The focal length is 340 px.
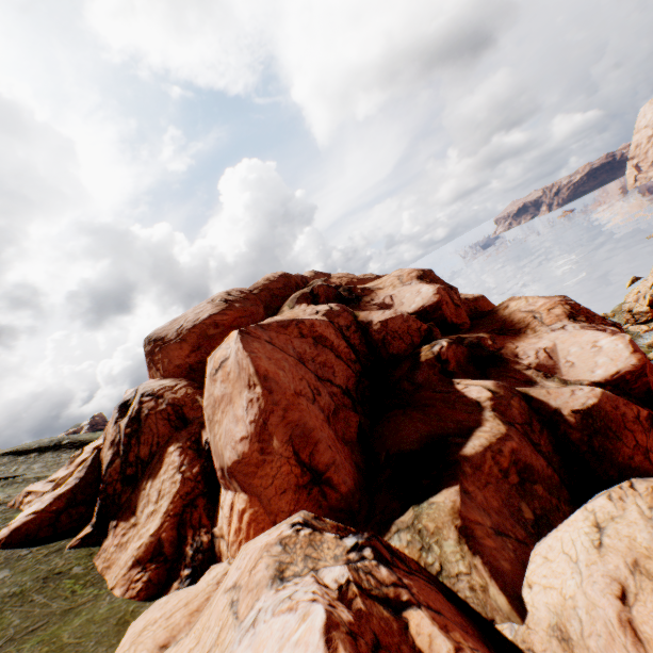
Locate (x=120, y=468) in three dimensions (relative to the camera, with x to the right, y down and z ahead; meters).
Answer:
(-16.57, 11.46, 27.40)

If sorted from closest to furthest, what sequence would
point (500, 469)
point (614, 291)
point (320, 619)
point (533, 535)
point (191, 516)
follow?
point (320, 619) < point (533, 535) < point (500, 469) < point (191, 516) < point (614, 291)

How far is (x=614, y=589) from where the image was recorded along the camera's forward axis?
806cm

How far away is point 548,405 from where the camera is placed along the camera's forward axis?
2183cm

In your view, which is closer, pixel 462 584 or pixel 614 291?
pixel 462 584

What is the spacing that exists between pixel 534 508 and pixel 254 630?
13875mm

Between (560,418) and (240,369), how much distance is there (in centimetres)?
1988

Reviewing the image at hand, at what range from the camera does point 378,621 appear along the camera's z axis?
765 centimetres

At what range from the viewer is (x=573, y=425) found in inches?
811

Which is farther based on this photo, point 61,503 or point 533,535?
point 61,503

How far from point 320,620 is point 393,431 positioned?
15418 millimetres

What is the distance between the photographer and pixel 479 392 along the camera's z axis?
879 inches

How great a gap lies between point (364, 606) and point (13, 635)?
76.9ft

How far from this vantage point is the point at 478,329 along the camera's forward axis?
33755 millimetres

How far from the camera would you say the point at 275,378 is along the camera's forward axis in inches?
763

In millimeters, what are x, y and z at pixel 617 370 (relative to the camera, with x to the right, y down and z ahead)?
(19919, 3048, 23280)

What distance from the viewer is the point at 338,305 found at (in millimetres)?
33198

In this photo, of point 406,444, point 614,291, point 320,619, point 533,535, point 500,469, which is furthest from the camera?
point 614,291

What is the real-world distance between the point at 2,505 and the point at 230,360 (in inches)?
1327

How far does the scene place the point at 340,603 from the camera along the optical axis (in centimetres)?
786

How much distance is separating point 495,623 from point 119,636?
19.2m

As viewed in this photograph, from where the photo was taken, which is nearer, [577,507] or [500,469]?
[500,469]

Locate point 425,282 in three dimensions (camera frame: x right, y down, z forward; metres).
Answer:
(10.89, -4.73, 37.59)
